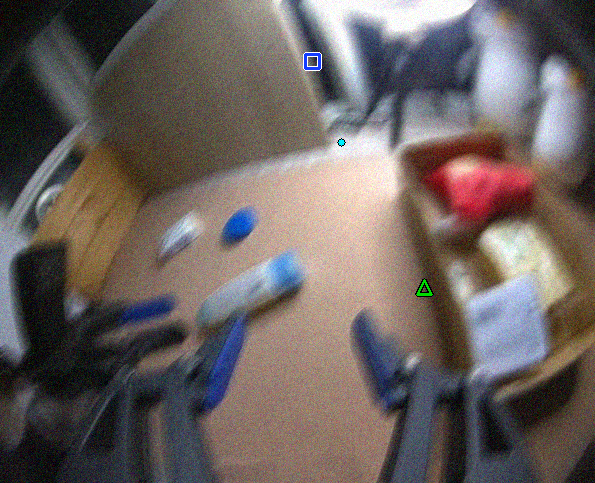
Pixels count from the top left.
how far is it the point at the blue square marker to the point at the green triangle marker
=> 0.478 m
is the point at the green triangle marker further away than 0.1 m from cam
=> yes
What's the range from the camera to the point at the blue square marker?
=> 0.351 m
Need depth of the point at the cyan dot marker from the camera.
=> 0.377 m
